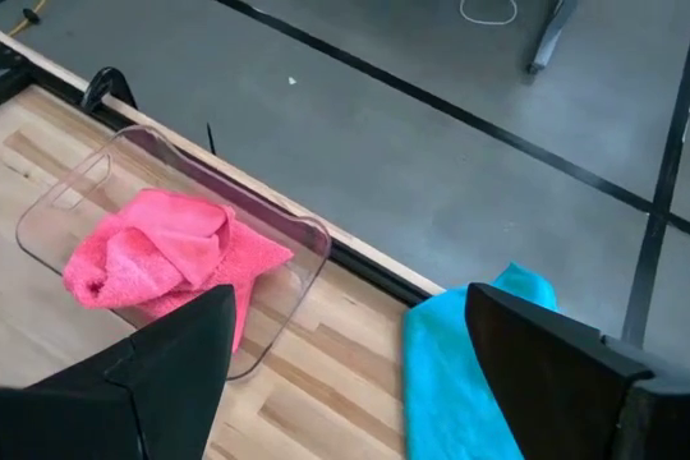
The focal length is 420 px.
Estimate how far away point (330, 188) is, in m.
1.599
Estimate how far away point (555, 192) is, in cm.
169.2
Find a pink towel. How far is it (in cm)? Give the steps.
Location: (171, 248)
Endpoints: (86, 236), (252, 284)
Apparent size = √((252 - 86)² + (284 - 236)²) = 173 px
Physical size ≈ 17.6 cm
Distance = focal length · physical size / apparent size = 420 · 17.6 / 173 = 42.7 cm
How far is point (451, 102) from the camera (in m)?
1.886
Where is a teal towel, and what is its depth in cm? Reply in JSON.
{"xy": [455, 421], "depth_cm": 41.7}
